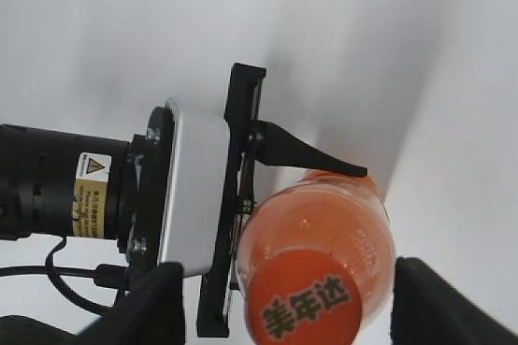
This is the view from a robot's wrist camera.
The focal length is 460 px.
Query: The cap located at (304, 324) is how far from the camera (m)? Leave out the unit.
Result: 0.113
Query: If I want the jaws centered on the cap located at (304, 324) vertically in the wrist view, how far up or down do I go (m)?
Result: 0.002 down
Query: How far left or right of the fingertips is the cap located at (304, 324) (m)?
Result: 0.003 to the right
